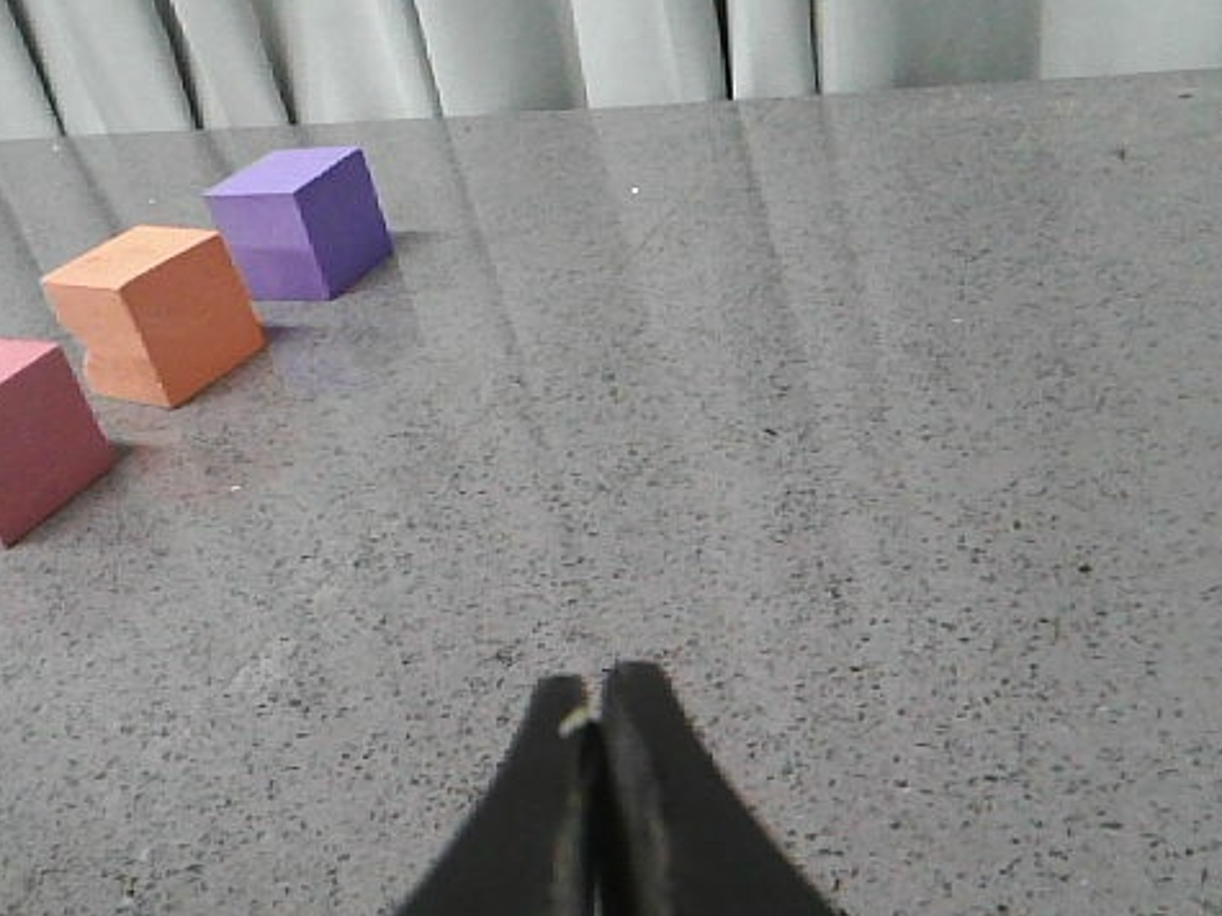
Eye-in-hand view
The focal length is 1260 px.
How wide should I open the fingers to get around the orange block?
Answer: 7.6 cm.
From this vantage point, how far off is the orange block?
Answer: 55.8 cm.
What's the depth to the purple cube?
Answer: 62.3 cm.
